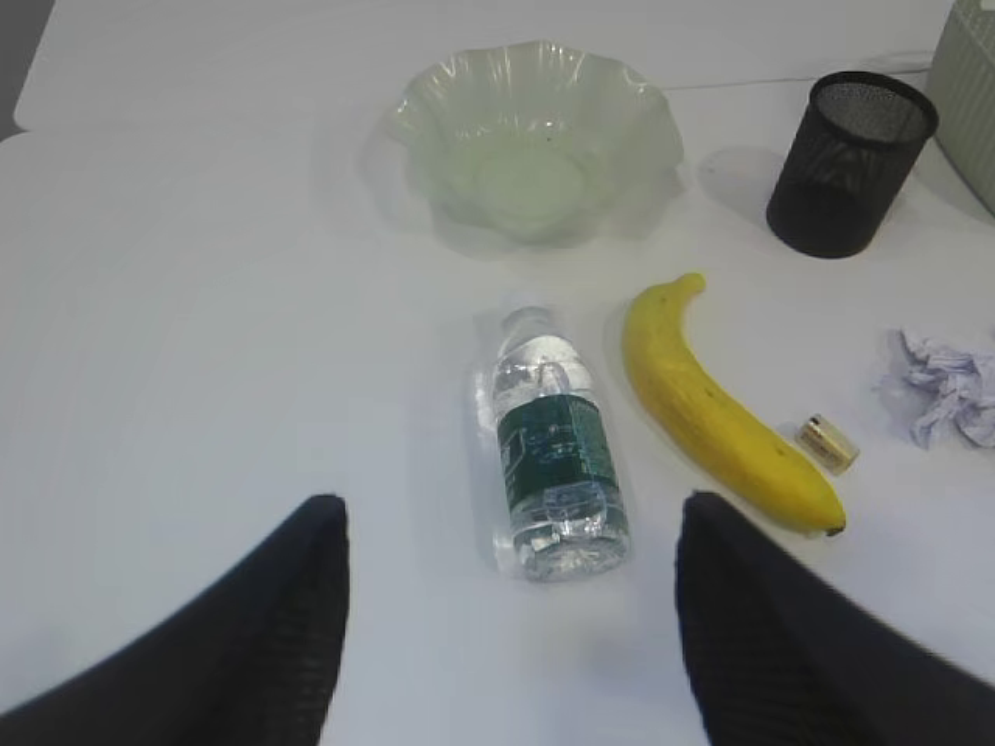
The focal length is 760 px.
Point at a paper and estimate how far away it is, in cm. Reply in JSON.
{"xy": [958, 376], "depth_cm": 44.2}
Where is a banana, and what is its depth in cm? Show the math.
Position in the image: (743, 454)
Edge pixels: (644, 293), (784, 524)
Apparent size = sqrt((784 - 644)**2 + (524 - 293)**2) = 270 px
Physical size ~ 16.4 cm
Depth = focal length * physical size / apparent size = 760 * 16.4 / 270 = 46.2 cm
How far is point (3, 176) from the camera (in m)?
0.598
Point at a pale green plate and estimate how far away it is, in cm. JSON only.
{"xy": [526, 135], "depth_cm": 63.7}
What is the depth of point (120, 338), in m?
0.505
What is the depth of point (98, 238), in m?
0.558
